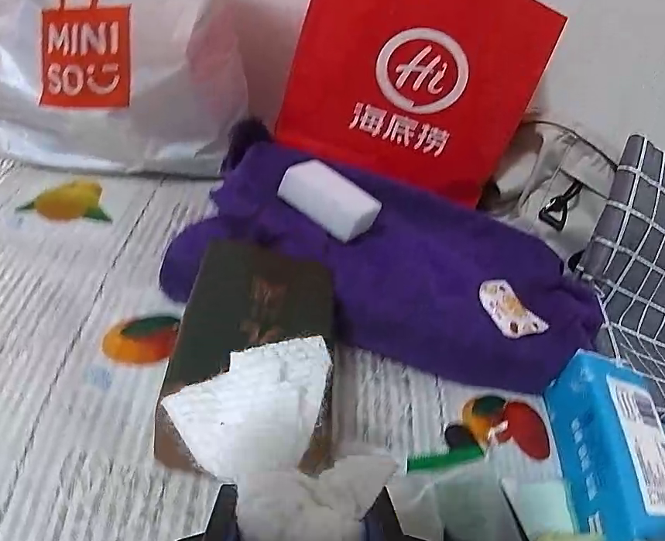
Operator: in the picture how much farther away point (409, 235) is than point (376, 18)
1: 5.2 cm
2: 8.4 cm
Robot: 2
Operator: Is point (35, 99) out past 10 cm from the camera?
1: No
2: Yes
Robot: 2
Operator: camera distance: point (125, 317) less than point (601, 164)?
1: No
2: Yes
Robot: 2
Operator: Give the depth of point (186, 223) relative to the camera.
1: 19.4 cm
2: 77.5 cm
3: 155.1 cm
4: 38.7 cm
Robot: 4
